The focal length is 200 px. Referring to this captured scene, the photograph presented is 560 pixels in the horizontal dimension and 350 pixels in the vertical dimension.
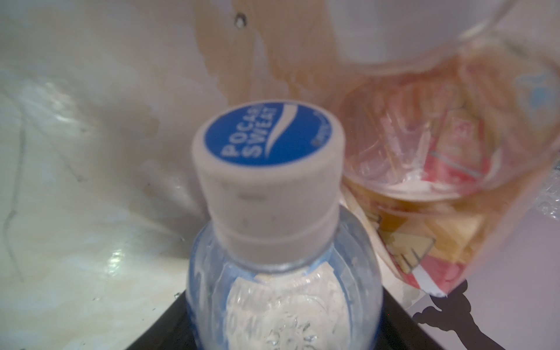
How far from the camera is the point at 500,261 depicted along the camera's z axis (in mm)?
491

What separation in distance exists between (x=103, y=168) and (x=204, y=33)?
4.9 centimetres

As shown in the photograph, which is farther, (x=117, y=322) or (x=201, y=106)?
(x=117, y=322)

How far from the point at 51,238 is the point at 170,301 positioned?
6.6 centimetres

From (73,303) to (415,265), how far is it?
142 millimetres

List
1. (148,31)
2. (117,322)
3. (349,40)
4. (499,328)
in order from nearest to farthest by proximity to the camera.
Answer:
(148,31)
(349,40)
(117,322)
(499,328)

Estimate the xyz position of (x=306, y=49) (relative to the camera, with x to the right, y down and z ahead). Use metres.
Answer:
(0.008, -0.037, 0.066)

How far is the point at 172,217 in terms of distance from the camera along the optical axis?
0.080 meters

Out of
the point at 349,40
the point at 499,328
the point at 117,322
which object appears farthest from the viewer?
the point at 499,328

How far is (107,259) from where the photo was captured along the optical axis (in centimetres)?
7.8

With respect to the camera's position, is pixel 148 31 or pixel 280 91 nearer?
pixel 148 31

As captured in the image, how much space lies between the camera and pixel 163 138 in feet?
0.207

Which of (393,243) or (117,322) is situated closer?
(393,243)

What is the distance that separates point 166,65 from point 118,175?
0.037 m

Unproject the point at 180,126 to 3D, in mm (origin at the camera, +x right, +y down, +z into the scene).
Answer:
(-33, -12, 63)

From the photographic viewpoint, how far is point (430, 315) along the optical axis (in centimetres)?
52.4

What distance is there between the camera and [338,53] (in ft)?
0.234

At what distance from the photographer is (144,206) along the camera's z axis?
0.073 m

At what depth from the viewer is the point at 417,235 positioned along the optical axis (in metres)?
0.062

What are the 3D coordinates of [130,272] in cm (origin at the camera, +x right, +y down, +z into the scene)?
(-6.8, 4.4, 8.6)

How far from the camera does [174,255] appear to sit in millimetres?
91

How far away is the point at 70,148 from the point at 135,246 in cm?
4.4

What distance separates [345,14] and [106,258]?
123 mm
